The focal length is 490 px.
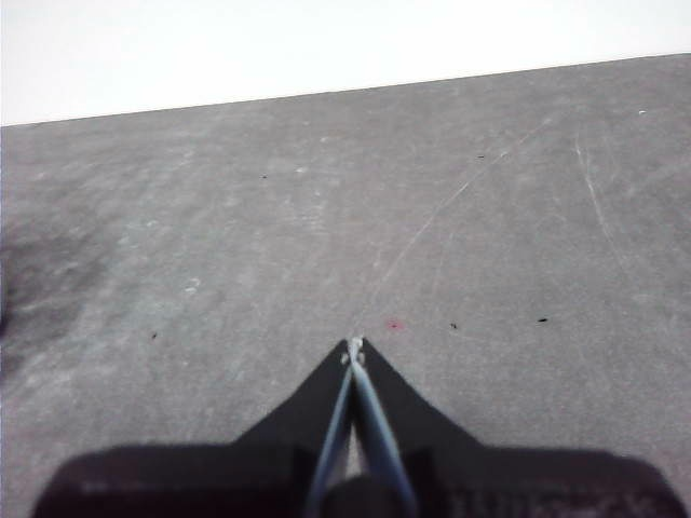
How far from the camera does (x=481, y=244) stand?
367mm

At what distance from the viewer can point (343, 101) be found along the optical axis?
695 millimetres

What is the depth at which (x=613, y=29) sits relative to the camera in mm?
691

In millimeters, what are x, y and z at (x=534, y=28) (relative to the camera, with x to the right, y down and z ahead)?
(256, -325, 694)

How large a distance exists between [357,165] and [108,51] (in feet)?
1.572

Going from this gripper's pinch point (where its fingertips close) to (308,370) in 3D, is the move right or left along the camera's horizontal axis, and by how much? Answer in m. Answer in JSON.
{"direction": "left", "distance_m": 0.027}

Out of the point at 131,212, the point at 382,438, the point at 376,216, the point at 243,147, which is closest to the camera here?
the point at 382,438

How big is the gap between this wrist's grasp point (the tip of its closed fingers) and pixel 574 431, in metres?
0.155

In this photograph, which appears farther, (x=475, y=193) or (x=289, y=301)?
(x=475, y=193)

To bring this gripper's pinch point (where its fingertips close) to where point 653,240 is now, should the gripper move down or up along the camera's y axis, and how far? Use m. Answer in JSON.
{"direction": "up", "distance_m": 0.038}

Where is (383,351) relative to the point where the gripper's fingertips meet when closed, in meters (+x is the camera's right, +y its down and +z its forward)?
(0.018, 0.030, 0.156)

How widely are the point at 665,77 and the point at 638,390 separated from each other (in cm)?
54.7

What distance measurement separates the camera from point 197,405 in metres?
0.272

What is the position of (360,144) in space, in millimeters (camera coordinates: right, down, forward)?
(7, -130, 559)

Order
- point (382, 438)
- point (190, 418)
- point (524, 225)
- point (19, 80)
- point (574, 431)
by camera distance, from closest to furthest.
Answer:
point (382, 438), point (574, 431), point (190, 418), point (524, 225), point (19, 80)

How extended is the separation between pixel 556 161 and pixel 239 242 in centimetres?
30.5

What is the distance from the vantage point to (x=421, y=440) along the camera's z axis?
80mm

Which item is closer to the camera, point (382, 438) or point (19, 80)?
point (382, 438)

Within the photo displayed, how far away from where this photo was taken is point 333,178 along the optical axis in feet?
1.609

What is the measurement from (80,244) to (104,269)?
0.199 ft

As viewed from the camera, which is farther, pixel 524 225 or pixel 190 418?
pixel 524 225

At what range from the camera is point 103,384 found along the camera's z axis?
29.3 cm

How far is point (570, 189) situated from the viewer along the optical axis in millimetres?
417

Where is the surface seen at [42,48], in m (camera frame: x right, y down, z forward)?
(-0.467, -0.315, 0.730)

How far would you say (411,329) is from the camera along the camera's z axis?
0.301 metres

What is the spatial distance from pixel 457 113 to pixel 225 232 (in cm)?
33.7

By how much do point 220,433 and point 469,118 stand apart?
0.466 m
